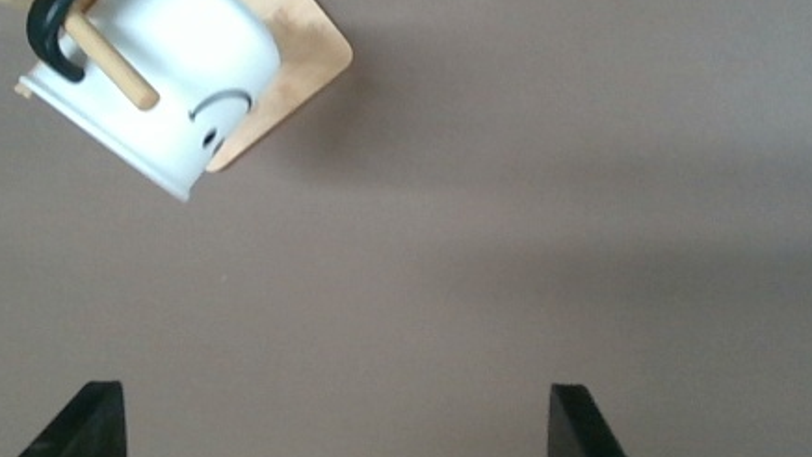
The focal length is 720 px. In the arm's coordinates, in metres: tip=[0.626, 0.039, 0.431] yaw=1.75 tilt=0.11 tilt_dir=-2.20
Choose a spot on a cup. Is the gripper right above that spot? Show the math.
Cup: pixel (164, 69)
Where the gripper would land: (412, 220)
Offset right in the picture ≈ -0.096 m
Offset up in the picture ≈ 0.098 m
Picture right, in the arm's axes = (cos(yaw), sin(yaw)) = (cos(1.75), sin(1.75)) = (-0.178, 0.984)
Picture up, in the arm's axes = (-sin(yaw), cos(yaw)) = (-0.984, -0.178)
Move = offset right · picture right + offset up · picture up = -0.096 · (-0.178, 0.984) + 0.098 · (-0.984, -0.178) = (-0.079, -0.112) m
New position = tip + move = (0.626, 0.039) + (-0.079, -0.112) = (0.547, -0.073) m
Length of the move = √((-0.079)² + (-0.112)²) = 0.137 m
Lined up (within 0.02 m)? 0.137 ≥ 0.02, so no
